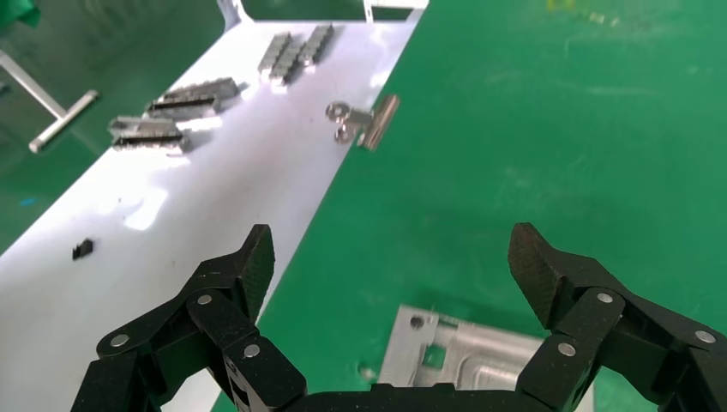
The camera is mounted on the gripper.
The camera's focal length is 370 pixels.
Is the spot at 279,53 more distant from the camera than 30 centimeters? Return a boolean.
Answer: True
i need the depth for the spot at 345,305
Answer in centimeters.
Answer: 26.0 centimeters.
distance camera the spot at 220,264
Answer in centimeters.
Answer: 12.6 centimeters.
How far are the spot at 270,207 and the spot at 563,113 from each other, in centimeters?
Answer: 33.6 centimeters.
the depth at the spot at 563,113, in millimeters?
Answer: 332 millimeters.
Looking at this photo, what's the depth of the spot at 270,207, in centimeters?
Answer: 46.7 centimeters.
